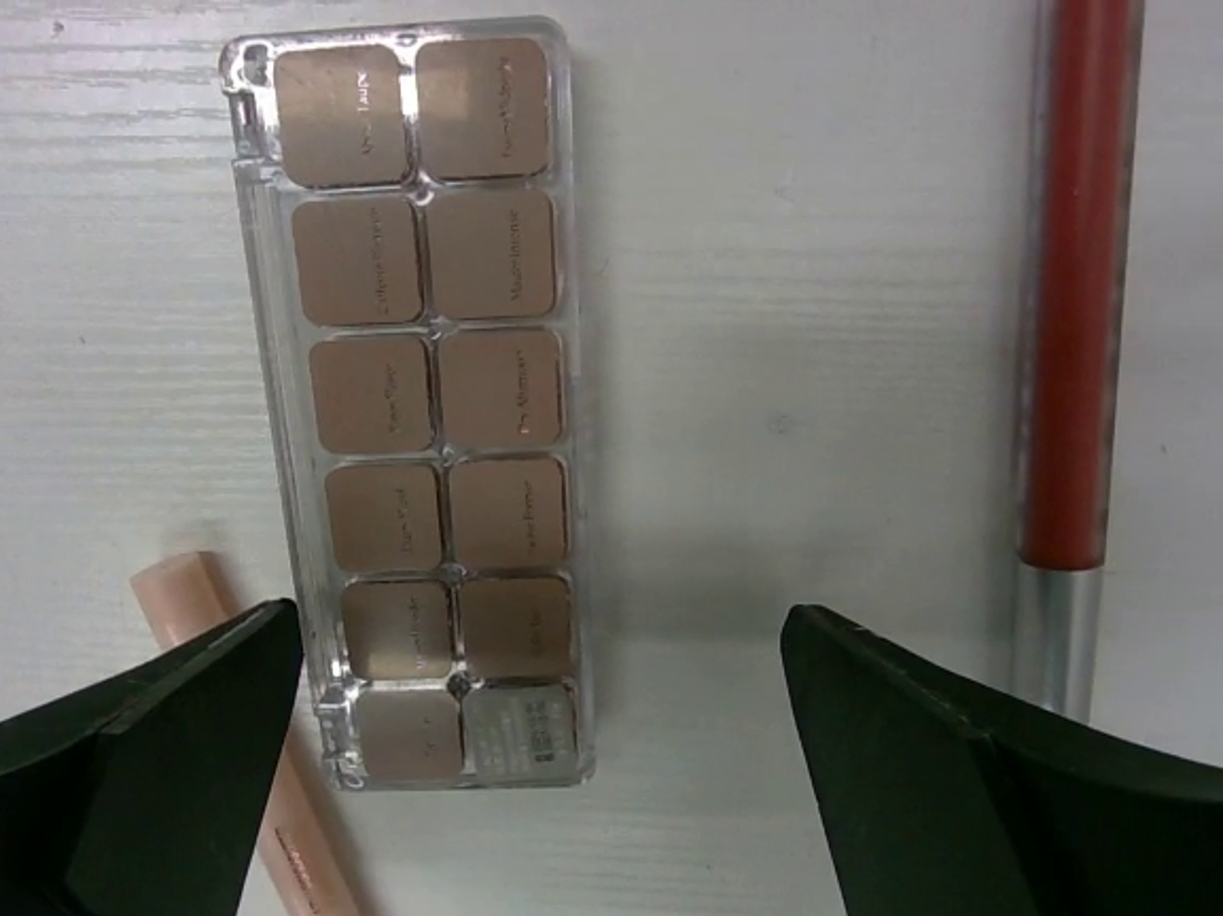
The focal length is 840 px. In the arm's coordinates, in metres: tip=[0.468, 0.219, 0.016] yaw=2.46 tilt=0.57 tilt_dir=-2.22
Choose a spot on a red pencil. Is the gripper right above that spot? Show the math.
Red pencil: at (1084, 43)
Where the gripper would land: (537, 622)
Offset right in the image ≈ 0.080 m
Offset up in the image ≈ 0.091 m
Image right, in the arm's axes = (cos(yaw), sin(yaw)) = (cos(2.46), sin(2.46)) = (-0.777, 0.630)
Image up, in the arm's axes = (-sin(yaw), cos(yaw)) = (-0.630, -0.777)
Move = offset right · image right + offset up · image up = 0.080 · (-0.777, 0.630) + 0.091 · (-0.630, -0.777) = (-0.119, -0.020) m
Goal = tip + move = (0.468, 0.219) + (-0.119, -0.020) = (0.349, 0.199) m
Distance to move = √((-0.119)² + (-0.020)²) = 0.121 m
Lined up (within 0.02 m)? 0.121 ≥ 0.02, so no
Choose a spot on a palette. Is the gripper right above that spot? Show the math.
Palette: at (405, 153)
Where the gripper would land: (537, 622)
Offset right in the image ≈ -0.018 m
Offset up in the image ≈ 0.078 m
Image right, in the arm's axes = (cos(yaw), sin(yaw)) = (cos(2.46), sin(2.46)) = (-0.777, 0.630)
Image up, in the arm's axes = (-sin(yaw), cos(yaw)) = (-0.630, -0.777)
Move = offset right · image right + offset up · image up = -0.018 · (-0.777, 0.630) + 0.078 · (-0.630, -0.777) = (-0.035, -0.072) m
Goal = tip + move = (0.468, 0.219) + (-0.035, -0.072) = (0.433, 0.147) m
Distance to move = √((-0.035)² + (-0.072)²) = 0.080 m
Lined up (within 0.02 m)? 0.080 ≥ 0.02, so no
